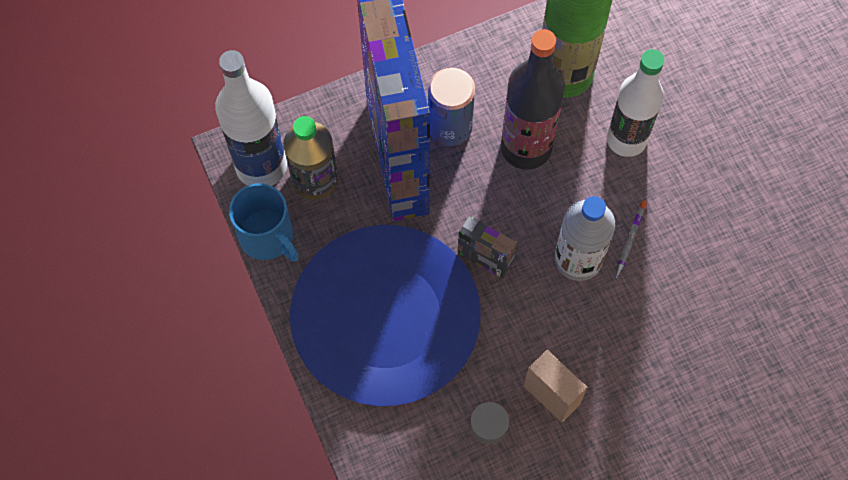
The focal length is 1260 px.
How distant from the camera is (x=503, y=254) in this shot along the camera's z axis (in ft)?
5.590

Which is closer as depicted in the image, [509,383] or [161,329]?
[509,383]

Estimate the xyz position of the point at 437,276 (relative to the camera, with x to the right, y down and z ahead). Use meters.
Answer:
(0.019, 0.051, 1.771)

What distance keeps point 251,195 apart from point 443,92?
30.4cm

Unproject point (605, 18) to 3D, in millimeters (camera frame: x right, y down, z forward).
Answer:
(247, -301, 1714)

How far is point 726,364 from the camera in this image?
5.678ft

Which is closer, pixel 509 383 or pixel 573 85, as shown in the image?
pixel 509 383

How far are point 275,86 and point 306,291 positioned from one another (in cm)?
98.3

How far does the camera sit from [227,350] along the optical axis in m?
2.430

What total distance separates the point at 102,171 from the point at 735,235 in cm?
135.2

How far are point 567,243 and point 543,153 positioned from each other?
179 millimetres

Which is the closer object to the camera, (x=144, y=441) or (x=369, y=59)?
(x=369, y=59)

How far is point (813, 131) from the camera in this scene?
6.116 ft

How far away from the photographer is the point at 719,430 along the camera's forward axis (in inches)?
66.77

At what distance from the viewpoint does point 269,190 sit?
1744 millimetres

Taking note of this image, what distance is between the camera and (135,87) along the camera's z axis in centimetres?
264.6

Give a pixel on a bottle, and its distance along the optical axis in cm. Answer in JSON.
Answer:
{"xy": [533, 106], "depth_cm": 166.6}

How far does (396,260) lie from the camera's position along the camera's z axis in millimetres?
1783
